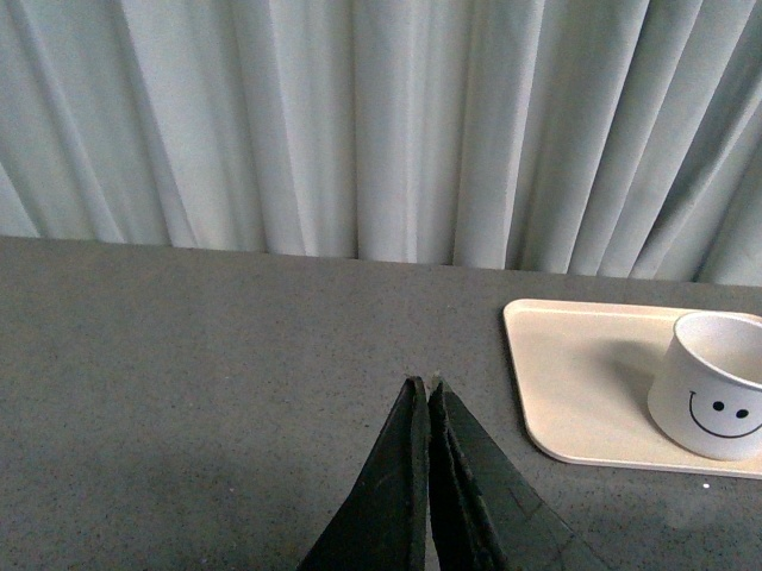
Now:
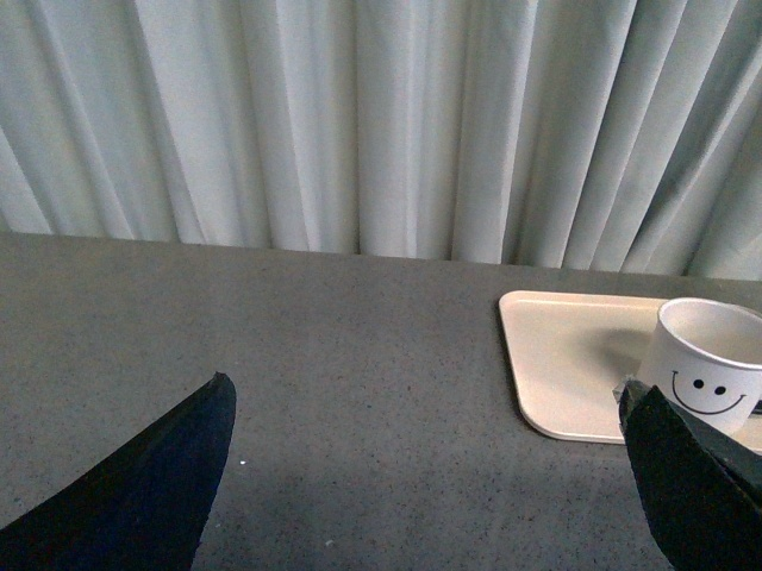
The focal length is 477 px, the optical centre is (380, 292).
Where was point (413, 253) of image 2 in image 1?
[413, 257]
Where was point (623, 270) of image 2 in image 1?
[632, 276]
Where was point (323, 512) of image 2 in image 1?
hidden
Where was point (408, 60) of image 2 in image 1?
[409, 57]
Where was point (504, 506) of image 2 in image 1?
hidden
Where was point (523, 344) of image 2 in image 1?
[528, 356]
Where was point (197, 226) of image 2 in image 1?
[188, 228]
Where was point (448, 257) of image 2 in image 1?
[449, 262]
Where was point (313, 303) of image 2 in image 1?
[309, 312]
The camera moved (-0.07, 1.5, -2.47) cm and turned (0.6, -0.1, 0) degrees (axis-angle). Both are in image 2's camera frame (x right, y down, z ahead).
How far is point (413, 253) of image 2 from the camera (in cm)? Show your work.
In image 1: (413, 257)
Lens distortion: small
With the camera's turn undone = (413, 257) rotated by (-0.6, 0.1, 0) degrees = (414, 262)
Parallax in y = 262 - 253 = 9 px, too small to triangulate
Estimated depth ≈ 69.5 cm
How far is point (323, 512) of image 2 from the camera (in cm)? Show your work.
In image 1: hidden, so can't triangulate
Estimated depth ≈ 33.5 cm
